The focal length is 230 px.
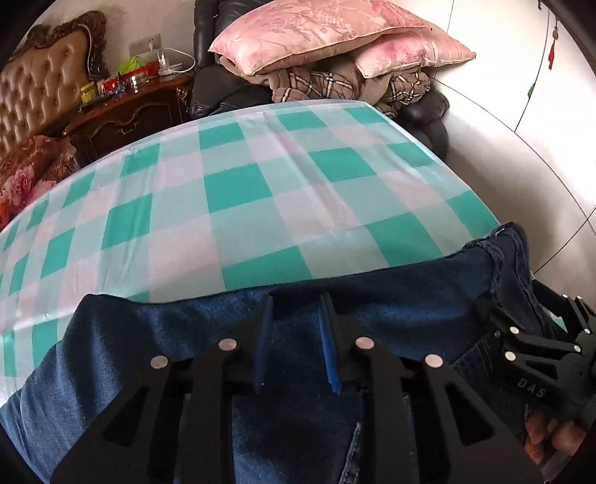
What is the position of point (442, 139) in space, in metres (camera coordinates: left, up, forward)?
(-0.541, 0.394, 0.662)

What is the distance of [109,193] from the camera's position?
18.9cm

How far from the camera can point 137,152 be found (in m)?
0.235

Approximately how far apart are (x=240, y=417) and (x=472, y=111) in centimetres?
102.1

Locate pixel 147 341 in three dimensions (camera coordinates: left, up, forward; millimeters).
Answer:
(78, -50, 92)

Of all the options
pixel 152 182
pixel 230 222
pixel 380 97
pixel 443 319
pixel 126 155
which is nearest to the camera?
pixel 443 319

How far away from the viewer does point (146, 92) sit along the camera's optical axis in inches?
22.60

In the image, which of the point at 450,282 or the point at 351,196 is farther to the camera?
the point at 351,196

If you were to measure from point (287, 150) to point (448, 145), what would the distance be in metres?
0.871

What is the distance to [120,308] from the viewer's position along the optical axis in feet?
0.340

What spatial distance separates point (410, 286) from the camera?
11.5cm

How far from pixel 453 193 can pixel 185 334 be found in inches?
10.85

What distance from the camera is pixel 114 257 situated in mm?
145

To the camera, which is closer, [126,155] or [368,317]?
[368,317]

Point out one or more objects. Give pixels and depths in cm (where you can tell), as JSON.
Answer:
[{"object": "dark wooden cabinet", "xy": [130, 111], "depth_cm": 58.1}, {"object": "desk", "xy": [238, 194], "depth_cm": 18.9}, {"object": "pants", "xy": [391, 298], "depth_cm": 11.2}, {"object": "tufted headboard", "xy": [35, 104]}]

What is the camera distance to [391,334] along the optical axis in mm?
103

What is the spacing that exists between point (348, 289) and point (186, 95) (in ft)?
3.070

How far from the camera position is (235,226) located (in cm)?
16.8
